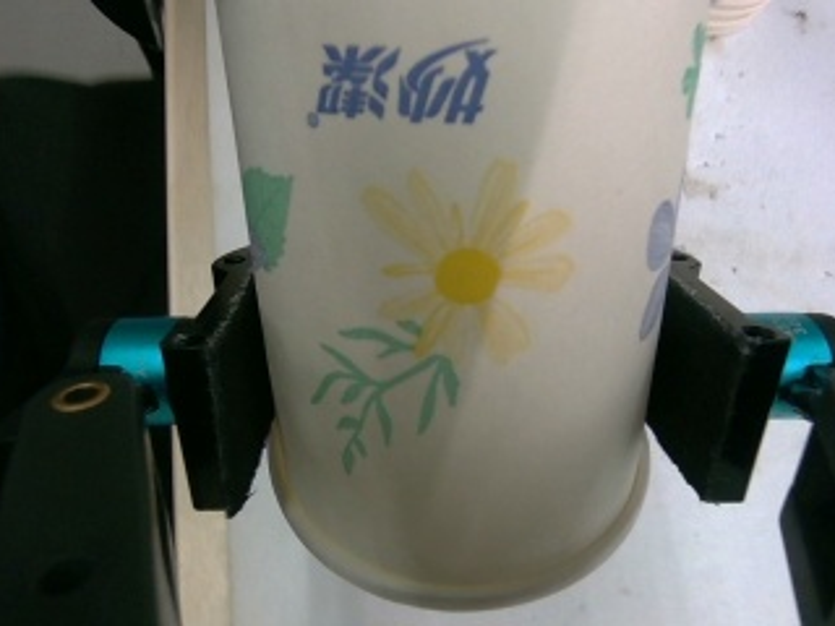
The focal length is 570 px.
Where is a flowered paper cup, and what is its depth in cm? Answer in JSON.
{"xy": [465, 262], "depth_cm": 6.9}
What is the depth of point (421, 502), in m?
0.082
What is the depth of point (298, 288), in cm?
7.6
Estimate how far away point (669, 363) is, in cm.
9.6
